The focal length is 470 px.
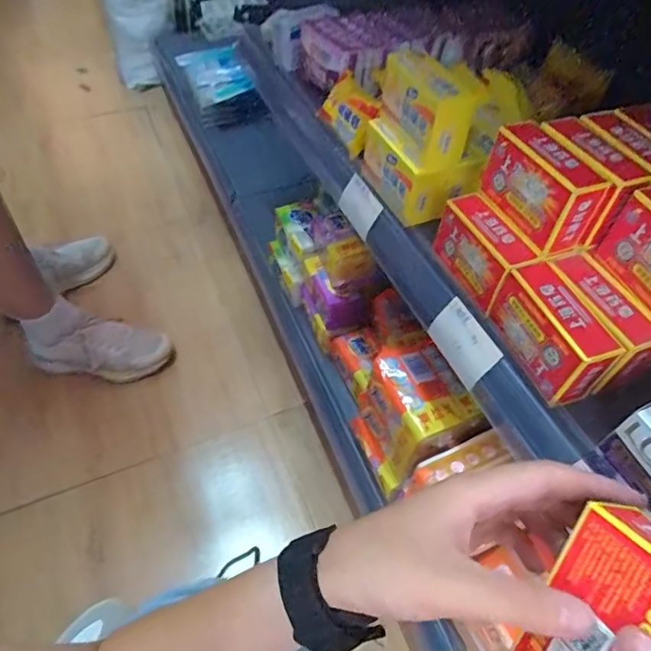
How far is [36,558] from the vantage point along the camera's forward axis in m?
0.688

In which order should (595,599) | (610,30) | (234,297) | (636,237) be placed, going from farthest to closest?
(234,297) > (610,30) > (636,237) > (595,599)

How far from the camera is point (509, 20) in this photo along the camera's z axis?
2.011 feet

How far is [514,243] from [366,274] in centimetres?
31.3

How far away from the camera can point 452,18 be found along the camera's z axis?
61.0 cm

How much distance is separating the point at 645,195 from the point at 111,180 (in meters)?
1.494

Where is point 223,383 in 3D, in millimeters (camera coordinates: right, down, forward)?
(-202, 116, 940)

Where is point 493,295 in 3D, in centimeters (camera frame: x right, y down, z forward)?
(13.5, -2.4, 38.1)

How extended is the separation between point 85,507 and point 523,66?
91.0 centimetres

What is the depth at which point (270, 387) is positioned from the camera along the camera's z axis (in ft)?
2.981

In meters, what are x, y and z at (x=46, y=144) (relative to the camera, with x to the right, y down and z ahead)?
(-0.845, -0.547, 1.436)

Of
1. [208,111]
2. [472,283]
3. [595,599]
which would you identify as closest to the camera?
[595,599]

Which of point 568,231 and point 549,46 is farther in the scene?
point 549,46

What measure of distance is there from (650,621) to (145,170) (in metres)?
1.637

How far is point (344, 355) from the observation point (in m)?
0.721

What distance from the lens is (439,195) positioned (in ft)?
1.502

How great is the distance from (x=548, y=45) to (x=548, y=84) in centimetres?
4.6

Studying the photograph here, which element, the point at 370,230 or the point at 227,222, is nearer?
the point at 370,230

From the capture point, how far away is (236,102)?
113.1cm

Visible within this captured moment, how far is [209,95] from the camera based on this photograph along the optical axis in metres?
1.123

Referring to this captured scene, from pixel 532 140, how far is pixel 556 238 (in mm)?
77

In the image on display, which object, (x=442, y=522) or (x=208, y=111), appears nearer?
(x=442, y=522)

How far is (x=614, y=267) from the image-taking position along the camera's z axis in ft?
1.159
